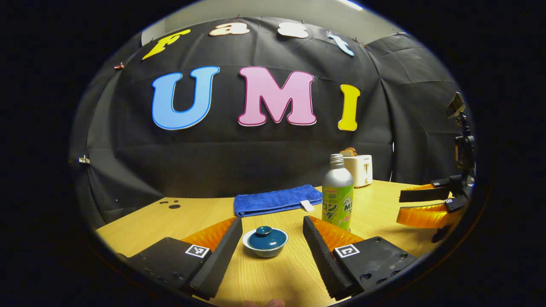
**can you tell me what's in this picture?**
a wide-angle view of a wooden table with a small lidded bowl between two gripper fingers, a bottle and a blue cloth behind it, and colourful letters on a black backdrop.

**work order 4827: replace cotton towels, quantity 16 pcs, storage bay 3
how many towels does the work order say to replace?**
it says to replace 16 pcs.

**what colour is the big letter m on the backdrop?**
pink

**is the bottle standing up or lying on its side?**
the bottle is standing upright on the table.

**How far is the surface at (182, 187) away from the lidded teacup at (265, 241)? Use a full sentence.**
The surface at (182, 187) and the lidded teacup at (265, 241) sit about 21.0 inches from each other.

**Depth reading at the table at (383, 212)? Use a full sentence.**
The table at (383, 212) appears at a camera distance of 10.9 inches.

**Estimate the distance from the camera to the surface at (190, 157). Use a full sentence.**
The camera's distance to the surface at (190, 157) comes out to 20.2 inches.

